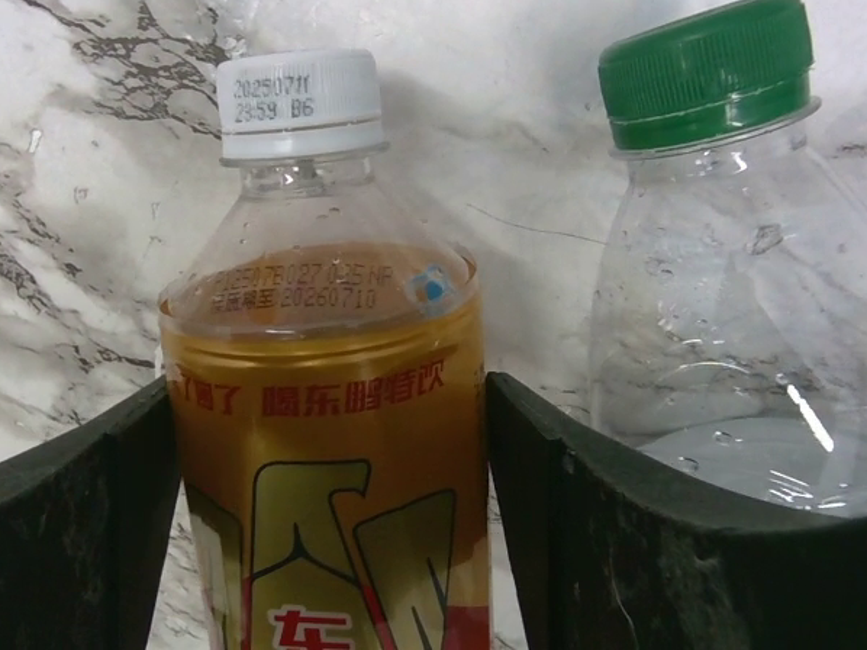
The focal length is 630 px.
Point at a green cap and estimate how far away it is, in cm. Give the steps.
Location: (702, 77)
Endpoints: (694, 16), (724, 136)
Apparent span = sqrt((724 - 694)^2 + (136 - 16)^2) = 124 px
True span ≈ 1.9 cm
Distance from the camera = focal length * true span / apparent span = 630 * 1.9 / 124 = 9.7 cm
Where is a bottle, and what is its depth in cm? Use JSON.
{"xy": [321, 309], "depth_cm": 10.5}
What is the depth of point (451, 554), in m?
0.12
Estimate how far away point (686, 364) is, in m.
0.16
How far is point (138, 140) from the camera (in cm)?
15.8
